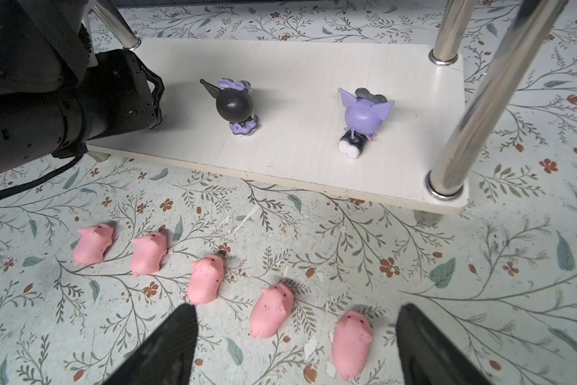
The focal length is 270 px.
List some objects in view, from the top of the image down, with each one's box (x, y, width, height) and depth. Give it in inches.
1. black and purple figurine: [200, 79, 58, 57]; 10.2 in
2. purple figurine: [338, 88, 56, 70]; 9.6 in
3. pink pig toy: [73, 224, 41, 41]; 12.2 in
4. pink pig toy: [130, 232, 37, 44]; 11.6 in
5. pink pig toy: [187, 255, 38, 51]; 10.7 in
6. pink pig toy: [249, 283, 45, 55]; 9.7 in
7. pink pig toy: [332, 310, 41, 71]; 8.8 in

